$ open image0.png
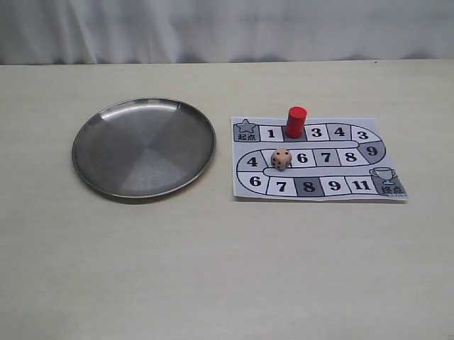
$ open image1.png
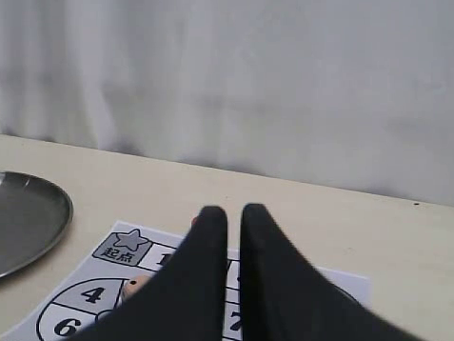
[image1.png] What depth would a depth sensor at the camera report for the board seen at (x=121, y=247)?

about 53.2 cm

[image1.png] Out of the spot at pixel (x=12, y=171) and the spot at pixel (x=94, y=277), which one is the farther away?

the spot at pixel (x=12, y=171)

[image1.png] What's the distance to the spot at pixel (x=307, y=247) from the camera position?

about 56.3 cm

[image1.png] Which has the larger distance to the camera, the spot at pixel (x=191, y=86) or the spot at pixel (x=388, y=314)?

the spot at pixel (x=191, y=86)

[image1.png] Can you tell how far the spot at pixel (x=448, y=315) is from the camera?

about 47.8 cm

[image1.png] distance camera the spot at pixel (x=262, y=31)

about 65.4 cm

